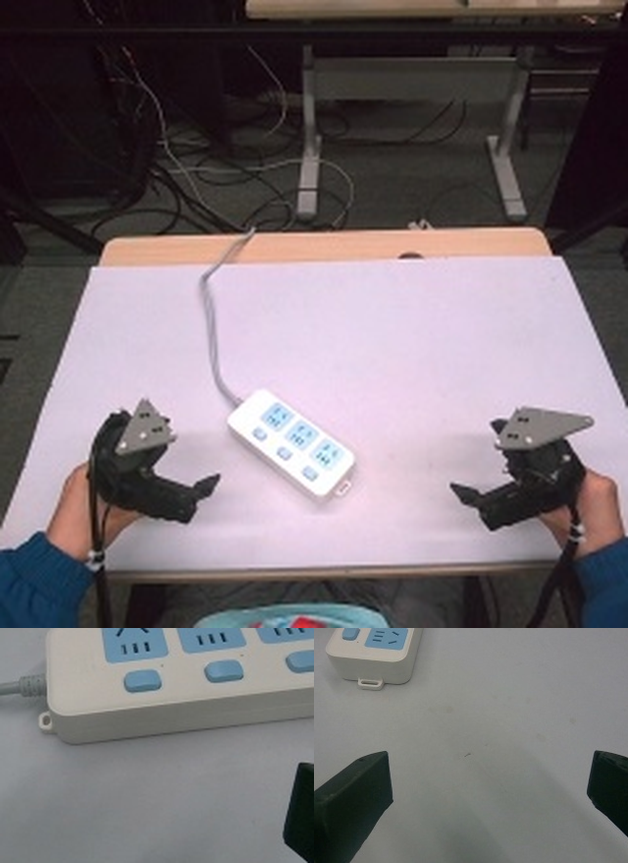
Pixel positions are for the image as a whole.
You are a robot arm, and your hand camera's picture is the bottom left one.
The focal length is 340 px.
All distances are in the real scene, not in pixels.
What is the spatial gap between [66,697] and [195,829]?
0.305 ft

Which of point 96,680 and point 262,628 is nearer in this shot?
point 96,680

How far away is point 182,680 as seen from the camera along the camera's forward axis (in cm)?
18.3

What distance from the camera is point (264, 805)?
18.0 cm

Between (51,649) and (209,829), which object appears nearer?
(209,829)

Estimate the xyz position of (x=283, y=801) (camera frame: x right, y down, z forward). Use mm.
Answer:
(62, 28, 183)

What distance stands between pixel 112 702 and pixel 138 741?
32 mm

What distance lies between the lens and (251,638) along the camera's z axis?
20.0 cm

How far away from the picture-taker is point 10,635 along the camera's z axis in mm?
237

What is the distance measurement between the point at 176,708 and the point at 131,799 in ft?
0.17

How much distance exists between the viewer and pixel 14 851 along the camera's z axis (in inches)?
6.15

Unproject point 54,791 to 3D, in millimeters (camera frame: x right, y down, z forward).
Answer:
(-55, 25, 175)

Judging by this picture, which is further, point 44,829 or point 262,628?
point 262,628

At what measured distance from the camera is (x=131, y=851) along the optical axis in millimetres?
162

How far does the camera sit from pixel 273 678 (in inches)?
7.33

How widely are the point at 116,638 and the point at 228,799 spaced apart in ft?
0.35

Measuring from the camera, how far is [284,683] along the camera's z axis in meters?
0.18
